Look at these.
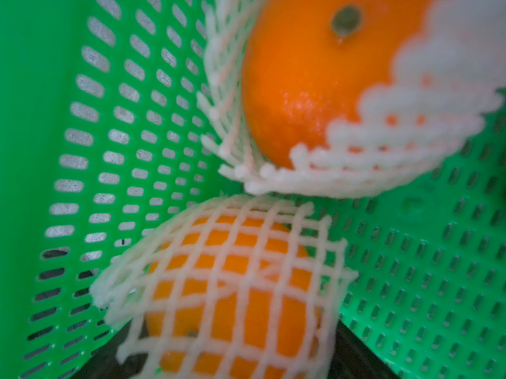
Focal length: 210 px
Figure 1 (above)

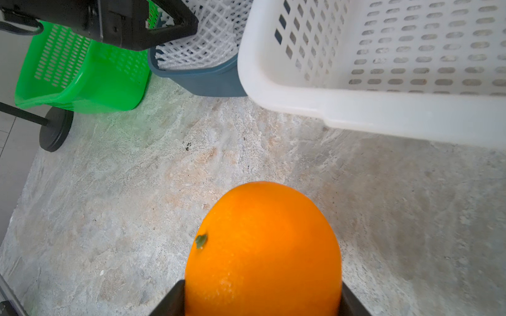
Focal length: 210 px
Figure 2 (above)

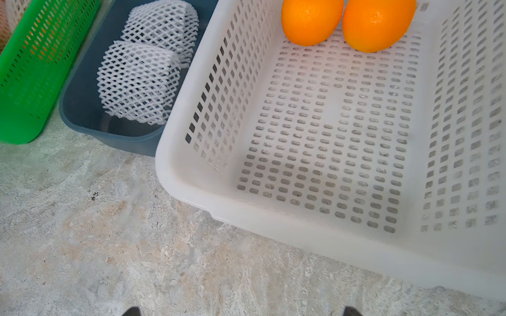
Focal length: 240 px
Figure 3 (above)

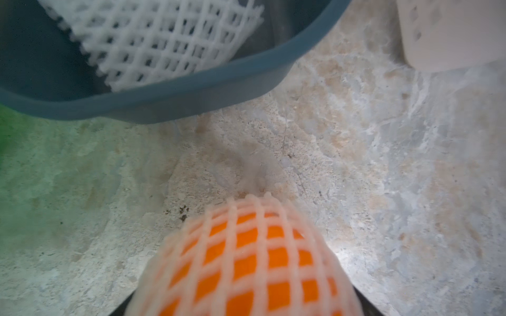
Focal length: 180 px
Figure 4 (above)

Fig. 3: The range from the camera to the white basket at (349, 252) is 15 centimetres.
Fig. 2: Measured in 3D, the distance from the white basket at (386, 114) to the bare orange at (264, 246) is 7 centimetres.
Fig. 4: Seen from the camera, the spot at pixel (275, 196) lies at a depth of 13 centimetres.
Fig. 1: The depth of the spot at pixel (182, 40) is 8 centimetres.
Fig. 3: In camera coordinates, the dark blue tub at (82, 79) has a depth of 30 centimetres.
